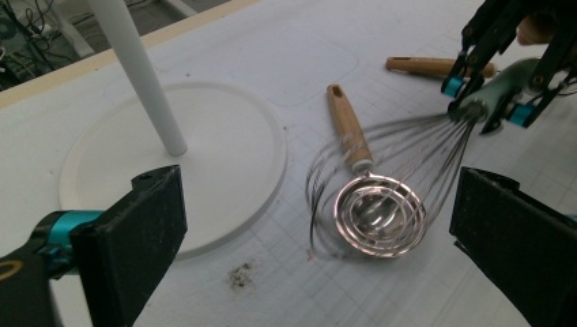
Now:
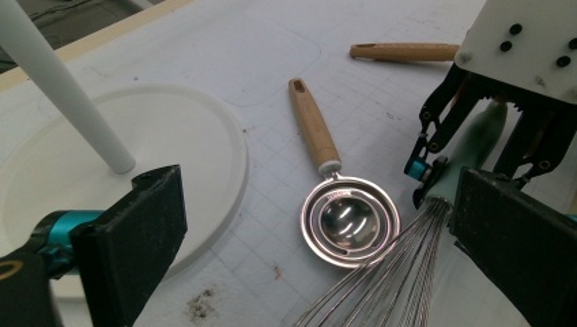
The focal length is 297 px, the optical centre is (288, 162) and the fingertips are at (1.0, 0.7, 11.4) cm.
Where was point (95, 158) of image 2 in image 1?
[154, 141]
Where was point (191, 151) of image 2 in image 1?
[237, 143]
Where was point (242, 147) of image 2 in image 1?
[283, 143]
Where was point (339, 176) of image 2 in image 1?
[371, 174]
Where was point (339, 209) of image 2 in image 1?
[369, 203]
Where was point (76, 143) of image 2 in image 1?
[136, 127]
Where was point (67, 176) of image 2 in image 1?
[128, 154]
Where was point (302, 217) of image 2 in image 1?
[335, 208]
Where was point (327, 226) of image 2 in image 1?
[357, 218]
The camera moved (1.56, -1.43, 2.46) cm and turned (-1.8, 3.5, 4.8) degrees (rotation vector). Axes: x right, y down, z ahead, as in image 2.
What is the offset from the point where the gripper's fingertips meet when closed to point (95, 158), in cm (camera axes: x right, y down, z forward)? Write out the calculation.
In image 1: (154, 141)
Lens distortion: small
Corrected for the turn = (154, 141) rotated by (1.8, -3.5, -4.8) degrees = (129, 143)
Parallax in x = 129 - 95 = 34 px
Pixels from centre = 129 - 288 = -159 px
Depth = (focal length · move right - pixels from centre · move ahead) / parallax = (297 · 1.56 - (-159) · 2.46) / 34 = (463.32 - (-391.14)) / 34 = 854.46 / 34 = 25.1 cm
Right of the camera ≈ -16.5 cm
Down from the camera ≈ -0.4 cm
From the fingertips = (right, down, depth) - fingertips = (-16.5, -0.4, 25.1) - (1.0, 0.7, 11.4) = (-17.5, -1.1, 13.7) cm
Between the fingers? no
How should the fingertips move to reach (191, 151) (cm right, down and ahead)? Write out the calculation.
In image 1: (237, 143)
Lens distortion: small
Corrected for the turn = (237, 143) rotated by (1.8, -3.5, -4.8) degrees = (216, 138)
Parallax in x = 216 - 191 = 25 px
Pixels from centre = 216 - 288 = -72 px
Depth = (focal length · move right - pixels from centre · move ahead) / parallax = (297 · 1.56 - (-72) · 2.46) / 25 = (463.32 - (-177.12)) / 25 = 640.44 / 25 = 25.6 cm
Right of the camera = (x - centre x) · depth / focal length = (191 - 288) · 25.6 / 297 = -8.4 cm
Down from the camera = (y - centre y) · depth / focal length = (151 - 162) · 25.6 / 297 = -0.9 cm
From the fingertips = (right, down, depth) - fingertips = (-8.4, -0.9, 25.6) - (1.0, 0.7, 11.4) = (-9.4, -1.6, 14.2) cm
Between the fingers? no
